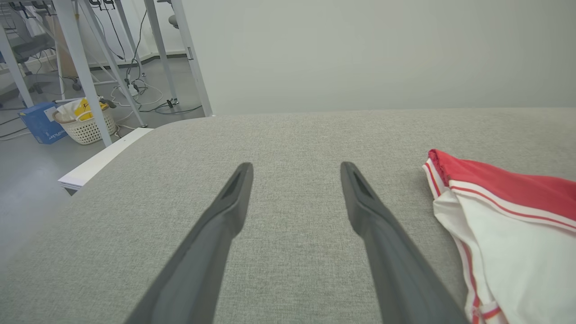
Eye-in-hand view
Query: Tell me the distance from the viewpoint to the point at (196, 135). Answer in centimetres. A rough figure will do. Spell it out.
Result: forty centimetres
Query: How far does the camera sit from the point at (406, 104)? Answer in centimetres. A rough figure will do. Spell it out.
Result: sixty-four centimetres
Query: For the point at (218, 214) and the point at (340, 297), which is farther from the camera?
Result: the point at (340, 297)
Query: Can you tell me which is farther away, the point at (192, 289) or the point at (410, 65)?
Result: the point at (410, 65)
Query: Give the depth of the point at (309, 286) relative to the camera. Answer in centimetres. A rough figure will do. Spell it out.
Result: seventeen centimetres
